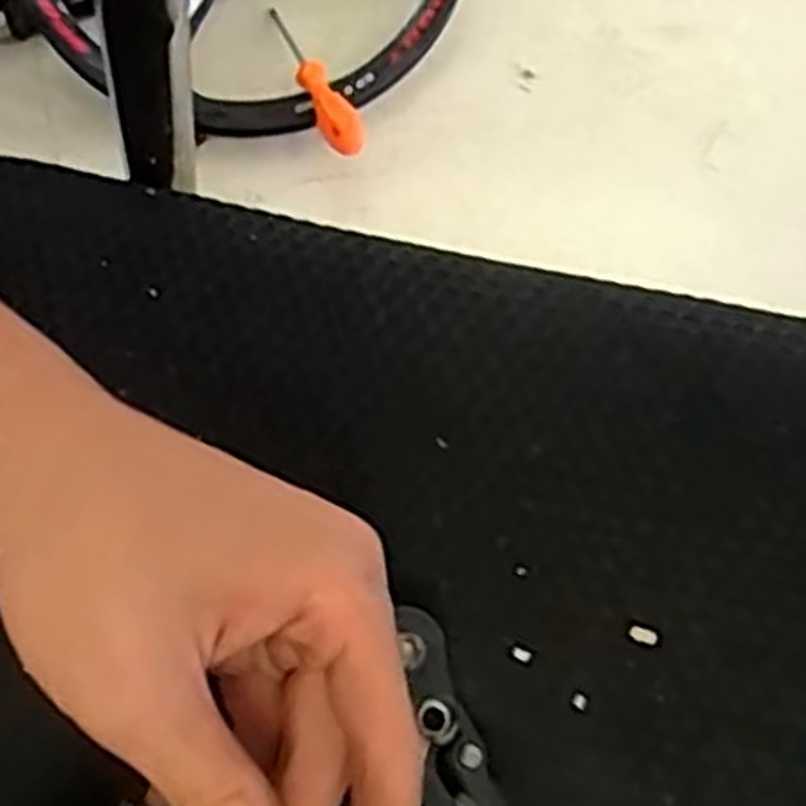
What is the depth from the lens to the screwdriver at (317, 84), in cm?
94.7
